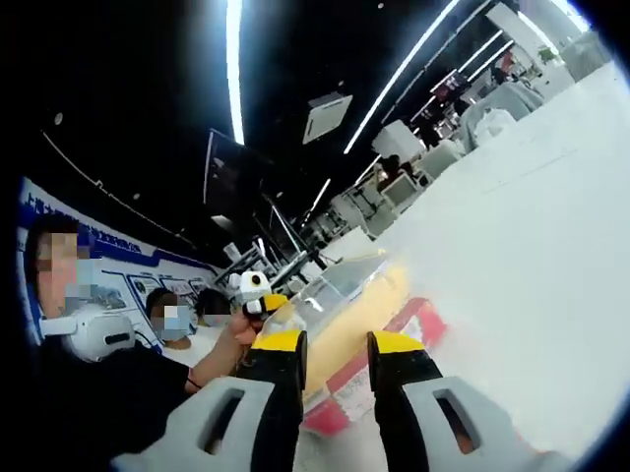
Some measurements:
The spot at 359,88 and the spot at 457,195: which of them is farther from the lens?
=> spot at 359,88
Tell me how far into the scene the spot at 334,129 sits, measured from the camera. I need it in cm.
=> 400
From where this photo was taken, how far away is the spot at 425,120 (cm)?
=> 304
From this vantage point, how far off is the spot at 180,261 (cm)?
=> 297
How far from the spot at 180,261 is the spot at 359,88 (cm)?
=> 459
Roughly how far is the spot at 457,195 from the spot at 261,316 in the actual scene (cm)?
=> 54
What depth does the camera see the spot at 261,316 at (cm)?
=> 35
